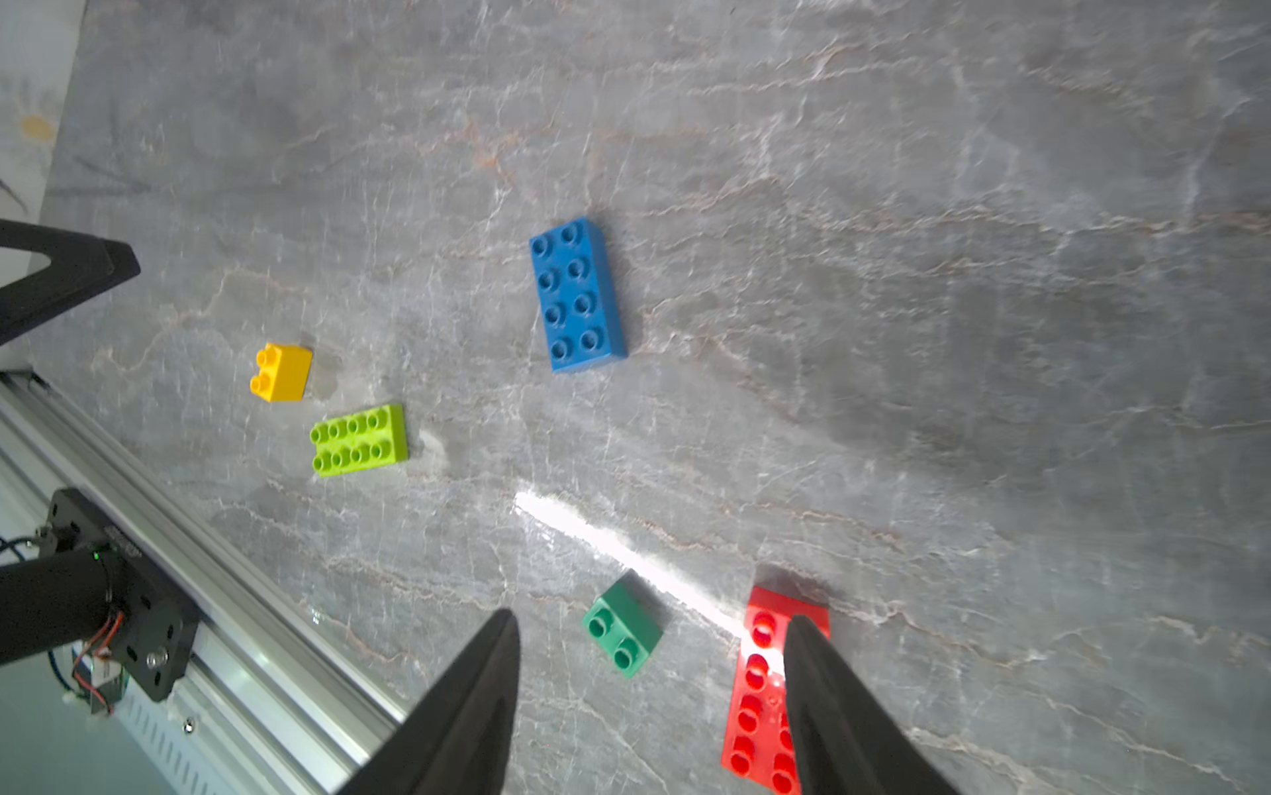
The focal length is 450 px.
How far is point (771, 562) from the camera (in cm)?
19.4
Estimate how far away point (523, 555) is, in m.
0.236
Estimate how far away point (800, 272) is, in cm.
19.4
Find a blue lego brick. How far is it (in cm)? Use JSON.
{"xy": [566, 252], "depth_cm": 21.2}
